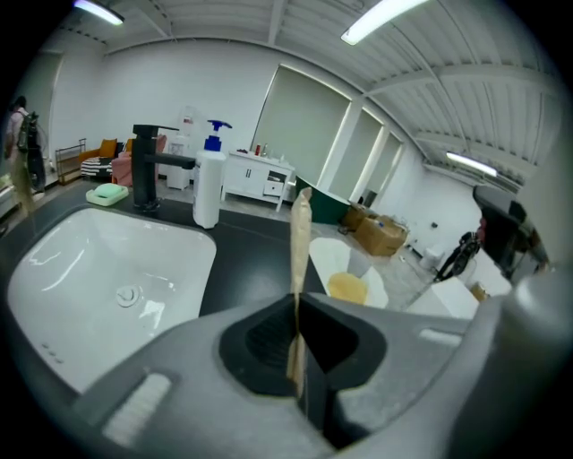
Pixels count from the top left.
1. Judging from the image, how far is the dark counter at pixel (x=241, y=261) from the surface at (x=267, y=217)? Reply in plain English.
It's about 1.82 metres.
2. Judging from the image, how far is the surface at (x=339, y=236) from the surface at (x=352, y=191)? Reply in plain English.
It's about 1.46 metres.
3. Judging from the image, how far is the surface at (x=249, y=108) from the surface at (x=402, y=208)? Reply in plain English.
It's about 4.92 metres.
4. Judging from the image, how far is the surface at (x=217, y=178) from the surface at (x=359, y=171)? Reply in plain English.
It's about 3.40 metres.
5. depth from camera for the dark counter at pixel (x=241, y=261)
Reply in plain English.
0.22 metres.
6. How far does the surface at (x=267, y=217) lie from the point of view of this shot? Reply in plain English.
I'd estimate 2.00 metres.
